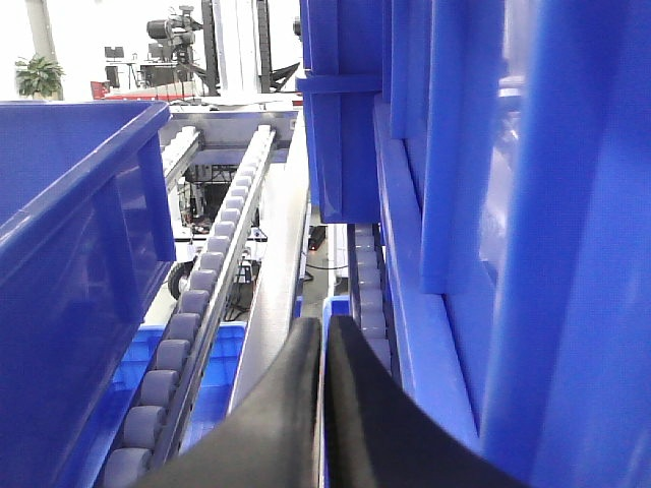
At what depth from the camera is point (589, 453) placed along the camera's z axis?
0.397 ft

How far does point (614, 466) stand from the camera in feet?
0.365

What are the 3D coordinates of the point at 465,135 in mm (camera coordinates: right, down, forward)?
(59, -38, 209)

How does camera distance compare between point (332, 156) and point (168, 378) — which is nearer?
point (168, 378)

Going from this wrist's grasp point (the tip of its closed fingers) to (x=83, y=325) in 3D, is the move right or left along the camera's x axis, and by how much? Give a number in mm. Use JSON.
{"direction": "left", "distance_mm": 161}

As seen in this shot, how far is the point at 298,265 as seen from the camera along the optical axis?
52.0 cm

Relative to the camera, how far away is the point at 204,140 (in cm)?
102.0

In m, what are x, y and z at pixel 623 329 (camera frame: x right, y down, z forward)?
(0.063, 0.022, 0.107)

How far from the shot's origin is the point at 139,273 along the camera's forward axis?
17.83 inches

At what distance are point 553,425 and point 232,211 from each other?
1.460 ft

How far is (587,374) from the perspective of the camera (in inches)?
4.75

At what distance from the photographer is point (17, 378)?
0.869 ft

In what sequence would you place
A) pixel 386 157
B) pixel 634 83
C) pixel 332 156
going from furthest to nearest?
pixel 332 156
pixel 386 157
pixel 634 83

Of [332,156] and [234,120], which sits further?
[234,120]

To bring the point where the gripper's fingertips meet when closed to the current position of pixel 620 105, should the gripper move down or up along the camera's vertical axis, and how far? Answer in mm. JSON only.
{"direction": "up", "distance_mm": 55}

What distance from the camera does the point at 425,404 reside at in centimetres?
16.3

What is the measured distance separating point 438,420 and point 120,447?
0.304m

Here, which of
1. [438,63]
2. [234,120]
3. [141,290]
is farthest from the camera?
[234,120]

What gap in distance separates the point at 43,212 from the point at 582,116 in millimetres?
270

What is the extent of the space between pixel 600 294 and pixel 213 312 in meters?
0.385

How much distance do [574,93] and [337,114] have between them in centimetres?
44.4

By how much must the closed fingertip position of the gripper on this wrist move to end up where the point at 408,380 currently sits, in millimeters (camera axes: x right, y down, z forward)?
(32, 27, 66)

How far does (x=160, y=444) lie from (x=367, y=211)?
13.04 inches

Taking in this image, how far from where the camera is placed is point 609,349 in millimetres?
112

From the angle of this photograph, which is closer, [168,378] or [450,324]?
[450,324]

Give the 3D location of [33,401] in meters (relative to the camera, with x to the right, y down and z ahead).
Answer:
(-0.159, 0.096, 0.279)

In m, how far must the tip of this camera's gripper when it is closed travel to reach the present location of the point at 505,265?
0.049
